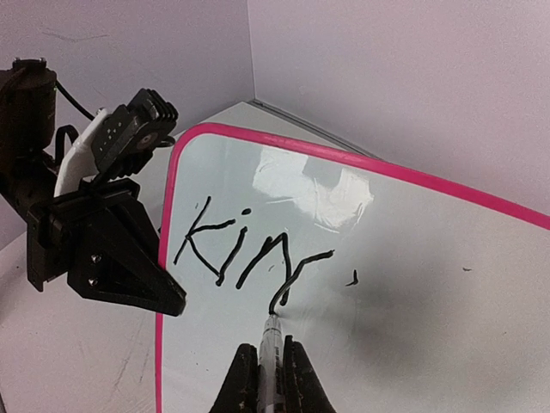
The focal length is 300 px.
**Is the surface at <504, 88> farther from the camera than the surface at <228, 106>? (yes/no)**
no

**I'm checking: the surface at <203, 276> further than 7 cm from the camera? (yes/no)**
yes

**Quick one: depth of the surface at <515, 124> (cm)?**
30.9

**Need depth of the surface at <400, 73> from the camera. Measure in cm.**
41.6

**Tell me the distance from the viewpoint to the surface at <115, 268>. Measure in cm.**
18.1

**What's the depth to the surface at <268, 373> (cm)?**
7.4

